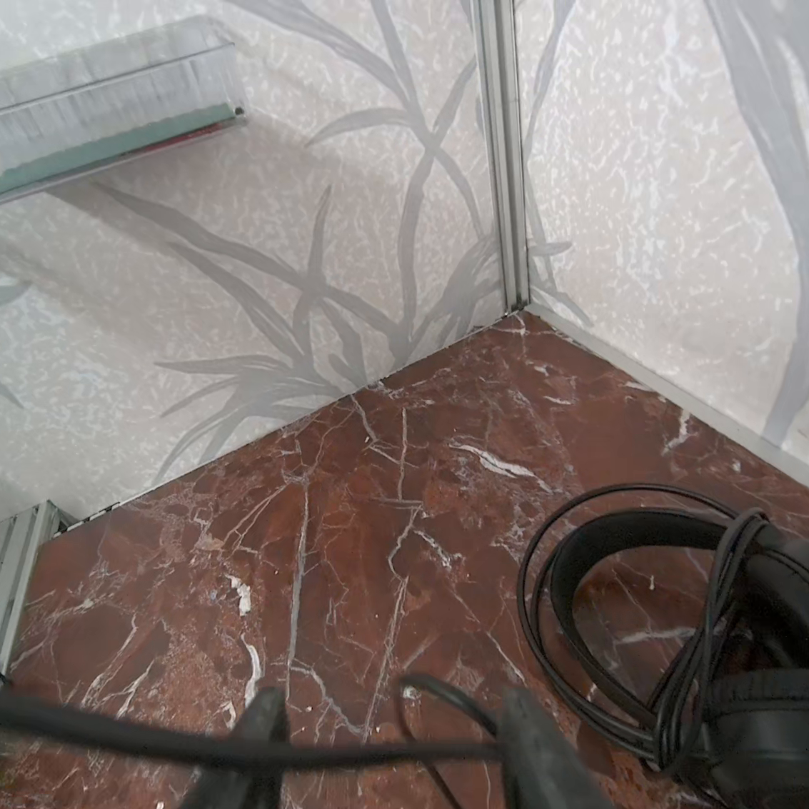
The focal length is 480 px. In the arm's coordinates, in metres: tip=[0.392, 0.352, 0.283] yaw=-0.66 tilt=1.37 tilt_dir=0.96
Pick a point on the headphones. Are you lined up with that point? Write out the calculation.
Headphones: pixel (802, 712)
Spot straight below the gripper: below the picture
Error right in the picture: about 0.155 m
Error up in the picture: about 0.053 m
Picture right, in the arm's axes = (cos(yaw), sin(yaw)) = (cos(-0.66), sin(-0.66)) = (0.790, -0.613)
Picture up, in the arm's axes = (-sin(yaw), cos(yaw)) = (0.613, 0.790)
Move = error right * picture right + error up * picture up = 0.155 * (0.790, -0.613) + 0.053 * (0.613, 0.790) = (0.155, -0.053) m
Target = tip + move = (0.392, 0.352) + (0.155, -0.053) = (0.547, 0.299) m
Length of the move = sqrt(0.155^2 + (-0.053)^2) = 0.164 m
Lined up (within 0.02 m)? 0.164 >= 0.02, so no
